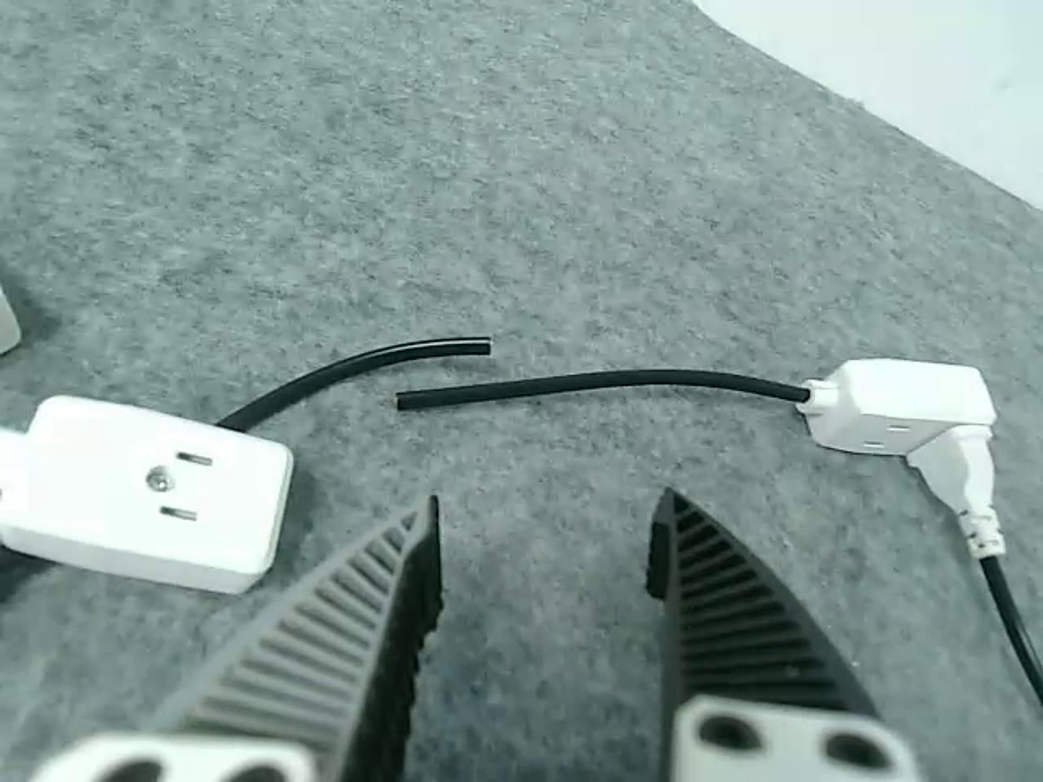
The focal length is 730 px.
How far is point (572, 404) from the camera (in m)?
0.189
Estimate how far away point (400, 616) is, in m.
0.103
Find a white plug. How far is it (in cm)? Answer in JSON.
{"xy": [118, 489], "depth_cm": 13.6}
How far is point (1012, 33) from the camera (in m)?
0.282
